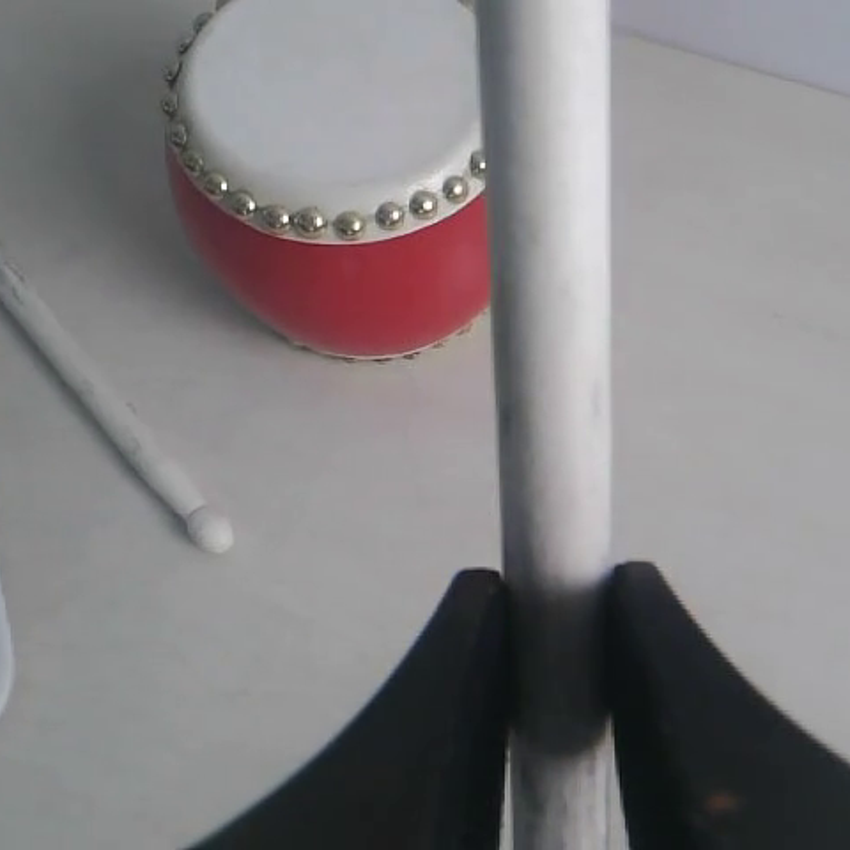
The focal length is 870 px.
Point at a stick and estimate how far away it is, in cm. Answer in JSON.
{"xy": [546, 48], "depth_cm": 8.6}
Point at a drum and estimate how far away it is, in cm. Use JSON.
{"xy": [324, 160], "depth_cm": 28.1}
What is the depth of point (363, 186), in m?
0.279
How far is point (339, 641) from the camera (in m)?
0.321
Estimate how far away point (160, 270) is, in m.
0.382
